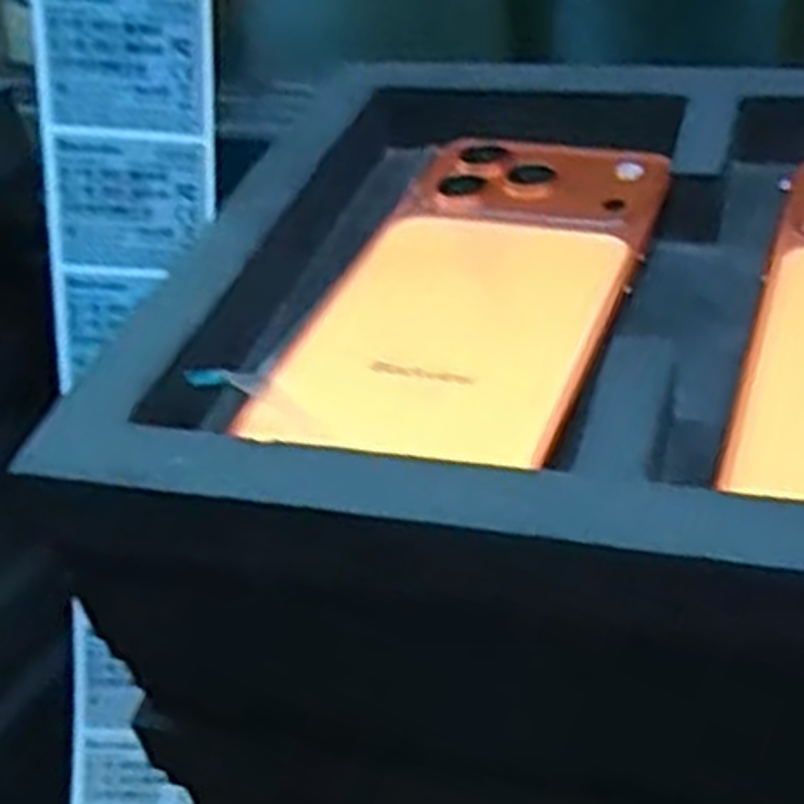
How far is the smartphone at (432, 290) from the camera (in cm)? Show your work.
Edge pixels: (233, 435), (666, 161)
Physical span parallel to the image plane ≈ 13.6 cm
Span in the image = √((666 - 233)² + (435 - 161)²) = 512 px
Focal length ≈ 1170 px
Depth = focal length × physical span / span in the image = 1170 × 13.6 / 512 = 31.1 cm
